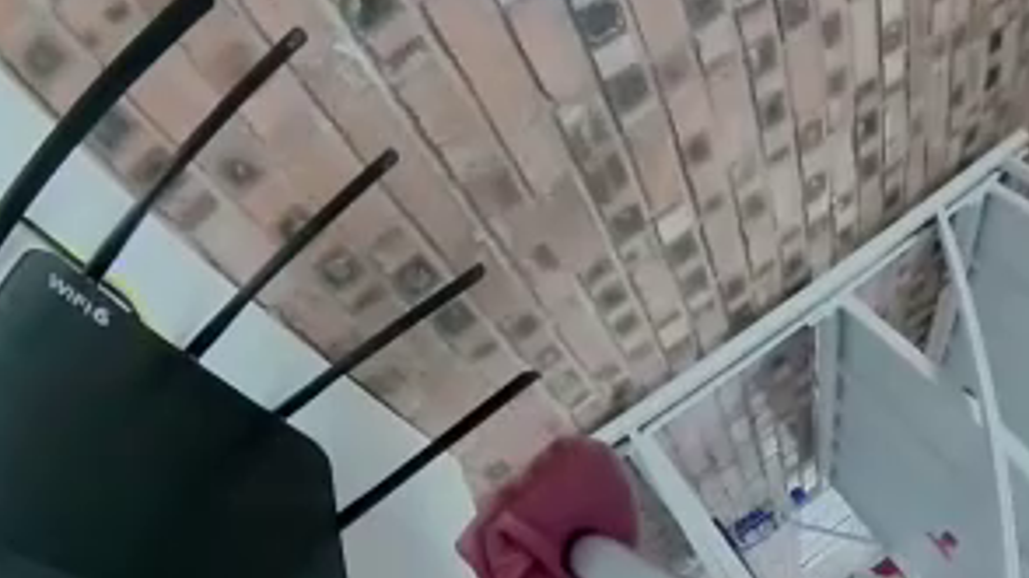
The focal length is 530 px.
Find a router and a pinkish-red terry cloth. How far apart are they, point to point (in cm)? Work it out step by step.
Router: pixel (197, 523), depth: about 23.6 cm
Pinkish-red terry cloth: pixel (579, 492), depth: about 25.4 cm
Offset in the image plane: about 19.9 cm
Depth offset = 25.4 - 23.6 = 1.8 cm
Total distance = sqrt(offset in the image plane^2 + depth offset^2) = sqrt(19.9^2 + 1.8^2) = 20.0 cm
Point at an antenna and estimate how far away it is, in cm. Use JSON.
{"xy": [197, 1], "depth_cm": 16.2}
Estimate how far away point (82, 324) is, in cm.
22.7
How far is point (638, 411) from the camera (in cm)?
86.5
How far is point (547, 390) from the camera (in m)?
0.82
